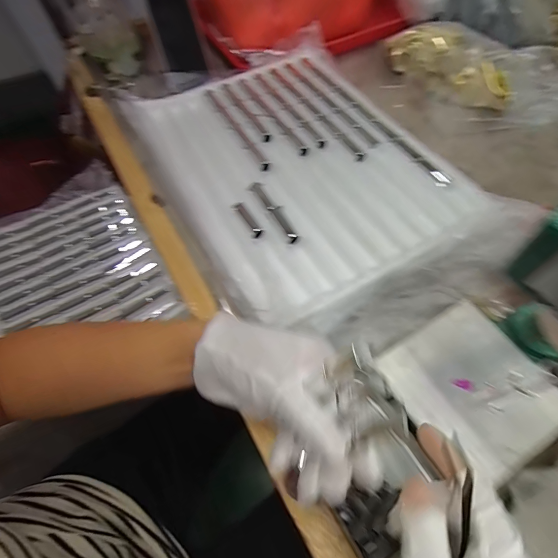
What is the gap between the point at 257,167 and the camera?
1.469 feet

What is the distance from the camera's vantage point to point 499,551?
0.540 feet

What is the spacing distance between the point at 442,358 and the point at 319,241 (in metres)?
0.175

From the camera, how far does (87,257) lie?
1.925 ft

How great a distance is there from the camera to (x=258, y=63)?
0.570 m

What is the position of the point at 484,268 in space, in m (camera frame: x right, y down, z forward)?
(0.220, -0.011, 0.364)

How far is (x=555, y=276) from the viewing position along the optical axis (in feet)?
0.415

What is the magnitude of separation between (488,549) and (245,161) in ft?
1.400

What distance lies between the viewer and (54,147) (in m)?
0.802

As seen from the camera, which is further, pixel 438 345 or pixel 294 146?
pixel 294 146

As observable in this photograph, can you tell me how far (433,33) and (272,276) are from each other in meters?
0.528

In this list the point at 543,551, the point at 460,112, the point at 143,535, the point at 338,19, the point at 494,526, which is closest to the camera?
the point at 494,526

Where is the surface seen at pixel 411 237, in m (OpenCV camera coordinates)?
(0.153, -0.048, 0.391)

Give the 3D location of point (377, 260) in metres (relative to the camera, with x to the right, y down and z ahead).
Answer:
(0.108, -0.021, 0.374)

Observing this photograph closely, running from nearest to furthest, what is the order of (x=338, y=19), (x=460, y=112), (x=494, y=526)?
(x=494, y=526), (x=460, y=112), (x=338, y=19)

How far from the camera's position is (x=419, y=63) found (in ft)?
1.858

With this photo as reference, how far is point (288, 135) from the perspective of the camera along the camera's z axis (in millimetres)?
478

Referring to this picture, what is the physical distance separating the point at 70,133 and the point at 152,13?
43.9 cm

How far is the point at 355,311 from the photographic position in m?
0.353

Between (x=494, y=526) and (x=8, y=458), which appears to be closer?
(x=494, y=526)

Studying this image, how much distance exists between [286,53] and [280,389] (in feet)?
1.905

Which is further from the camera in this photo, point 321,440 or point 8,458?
point 8,458

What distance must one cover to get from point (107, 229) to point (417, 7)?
0.710 m
